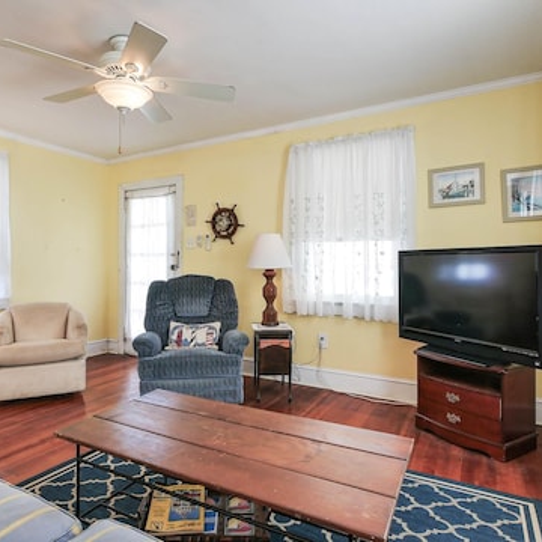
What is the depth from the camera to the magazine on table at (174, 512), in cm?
158.6
